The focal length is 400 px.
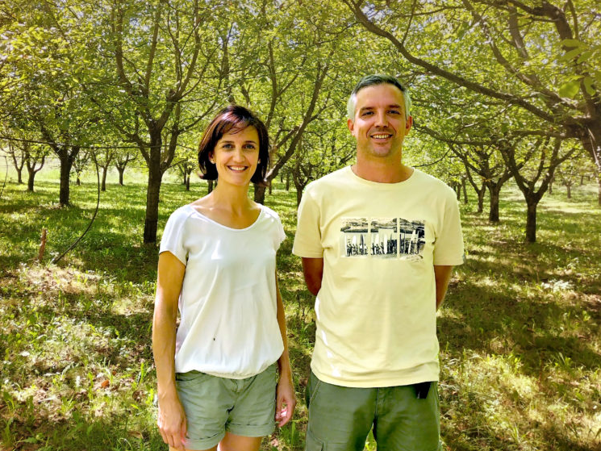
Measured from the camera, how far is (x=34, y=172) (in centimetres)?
2542

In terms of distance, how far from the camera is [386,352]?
1.90 m

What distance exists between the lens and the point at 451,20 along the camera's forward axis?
24.8 feet

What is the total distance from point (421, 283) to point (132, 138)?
9.01 m

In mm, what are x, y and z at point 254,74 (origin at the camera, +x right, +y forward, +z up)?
(-1016, 8860, 3332)

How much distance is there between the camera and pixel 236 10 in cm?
820

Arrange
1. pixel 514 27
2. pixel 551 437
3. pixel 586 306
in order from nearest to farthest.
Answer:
pixel 551 437 → pixel 514 27 → pixel 586 306

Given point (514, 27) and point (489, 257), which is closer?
point (514, 27)

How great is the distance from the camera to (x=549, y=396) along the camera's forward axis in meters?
4.44

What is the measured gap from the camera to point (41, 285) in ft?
23.2

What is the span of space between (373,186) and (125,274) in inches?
292

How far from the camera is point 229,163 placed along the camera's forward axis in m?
2.02

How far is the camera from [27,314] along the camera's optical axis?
5.85 meters

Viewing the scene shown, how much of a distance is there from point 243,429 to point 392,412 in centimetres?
72

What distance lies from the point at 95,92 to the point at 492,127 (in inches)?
290

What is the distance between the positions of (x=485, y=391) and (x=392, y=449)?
3088mm

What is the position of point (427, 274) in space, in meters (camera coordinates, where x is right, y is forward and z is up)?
(0.64, 2.03, -0.25)

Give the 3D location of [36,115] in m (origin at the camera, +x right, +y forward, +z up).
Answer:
(-4.82, 7.33, 2.00)

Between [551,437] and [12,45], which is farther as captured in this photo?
[12,45]

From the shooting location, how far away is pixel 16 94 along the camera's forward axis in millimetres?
6509

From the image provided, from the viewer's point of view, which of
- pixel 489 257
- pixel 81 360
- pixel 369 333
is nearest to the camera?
pixel 369 333

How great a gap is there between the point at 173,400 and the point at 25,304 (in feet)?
18.8

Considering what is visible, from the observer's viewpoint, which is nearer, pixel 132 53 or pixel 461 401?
pixel 461 401
